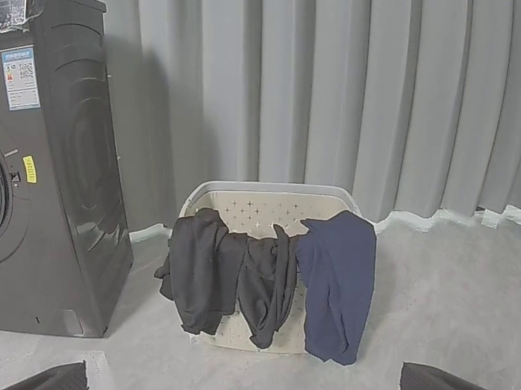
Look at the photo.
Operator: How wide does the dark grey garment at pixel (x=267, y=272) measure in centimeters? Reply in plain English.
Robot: The breadth of the dark grey garment at pixel (x=267, y=272) is about 10.8 centimetres.
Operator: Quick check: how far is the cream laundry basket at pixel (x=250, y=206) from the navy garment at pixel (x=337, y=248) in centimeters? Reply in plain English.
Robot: The real-world distance between the cream laundry basket at pixel (x=250, y=206) and the navy garment at pixel (x=337, y=248) is approximately 33.5 centimetres.
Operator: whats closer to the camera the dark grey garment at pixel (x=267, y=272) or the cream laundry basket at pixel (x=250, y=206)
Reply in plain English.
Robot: Of the two, the dark grey garment at pixel (x=267, y=272) and the cream laundry basket at pixel (x=250, y=206), the one nearest the camera is the dark grey garment.
